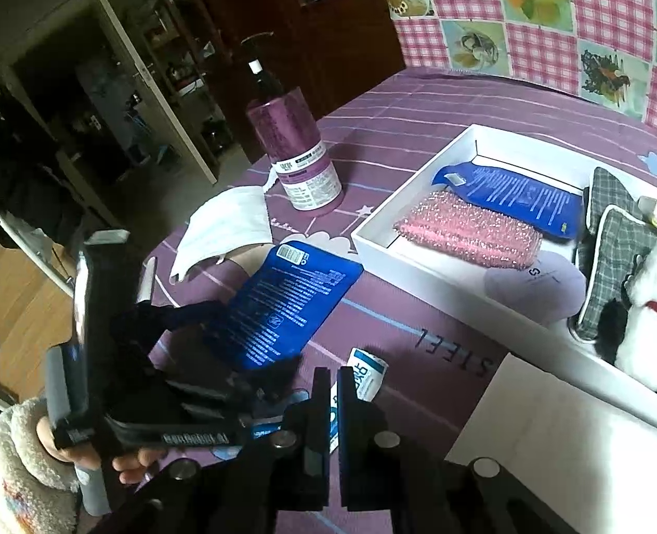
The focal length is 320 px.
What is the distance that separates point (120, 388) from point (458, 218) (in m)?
0.236

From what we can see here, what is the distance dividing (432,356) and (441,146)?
0.885 feet

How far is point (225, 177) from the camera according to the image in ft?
6.557

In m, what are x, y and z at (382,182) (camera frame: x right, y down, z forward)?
(0.058, -0.092, 0.336)

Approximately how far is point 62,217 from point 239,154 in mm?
1512

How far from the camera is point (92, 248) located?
11.9 cm

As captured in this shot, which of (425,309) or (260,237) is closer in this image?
(425,309)

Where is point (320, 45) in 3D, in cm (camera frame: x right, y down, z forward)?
(-2.1, -58.7, 69.7)

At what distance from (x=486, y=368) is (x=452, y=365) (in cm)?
2.2

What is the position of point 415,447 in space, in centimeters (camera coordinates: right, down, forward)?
(2.3, 4.6, 7.1)

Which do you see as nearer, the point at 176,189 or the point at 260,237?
the point at 260,237

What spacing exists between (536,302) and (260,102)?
0.263 metres

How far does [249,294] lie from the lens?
0.282m

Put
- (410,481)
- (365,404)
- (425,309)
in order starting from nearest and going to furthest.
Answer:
(410,481)
(365,404)
(425,309)

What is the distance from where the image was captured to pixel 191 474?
0.059 m

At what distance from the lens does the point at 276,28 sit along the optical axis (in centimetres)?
73.4

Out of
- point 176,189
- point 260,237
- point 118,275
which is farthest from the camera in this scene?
point 176,189

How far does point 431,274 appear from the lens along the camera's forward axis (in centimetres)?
18.4

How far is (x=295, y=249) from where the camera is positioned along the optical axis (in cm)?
29.9

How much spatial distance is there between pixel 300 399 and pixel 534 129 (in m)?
0.412

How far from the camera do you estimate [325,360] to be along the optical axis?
8.39 inches

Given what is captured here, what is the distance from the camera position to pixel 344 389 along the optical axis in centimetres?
10.4

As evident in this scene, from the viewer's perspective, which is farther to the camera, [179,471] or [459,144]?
[459,144]
